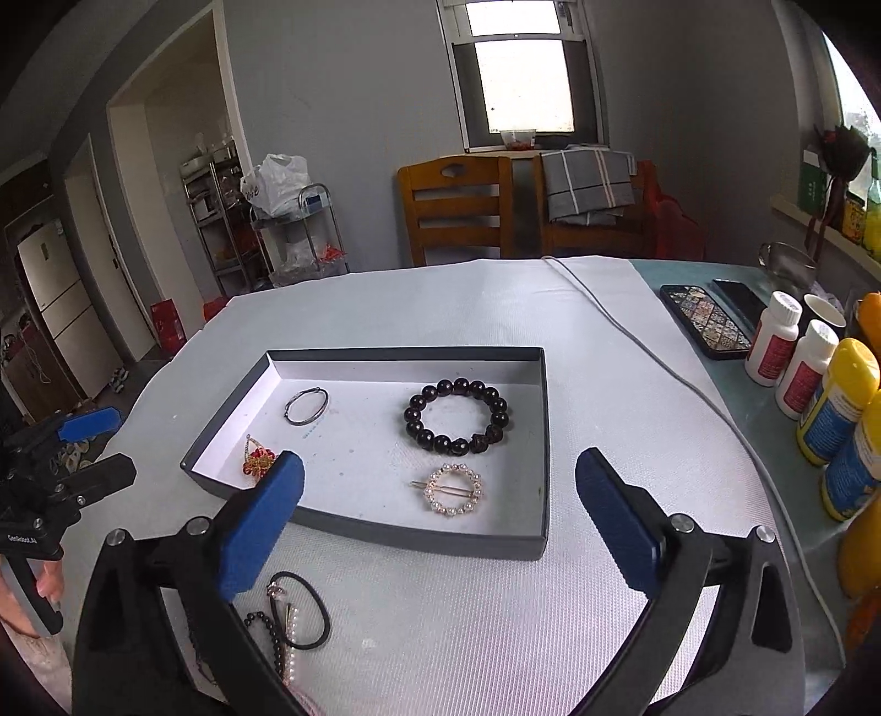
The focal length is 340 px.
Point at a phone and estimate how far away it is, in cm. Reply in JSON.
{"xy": [711, 326], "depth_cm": 30.5}
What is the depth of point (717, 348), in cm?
27.3
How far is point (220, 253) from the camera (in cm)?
213.6
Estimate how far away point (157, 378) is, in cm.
43.6
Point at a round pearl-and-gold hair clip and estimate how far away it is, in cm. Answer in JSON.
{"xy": [429, 488], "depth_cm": 22.7}
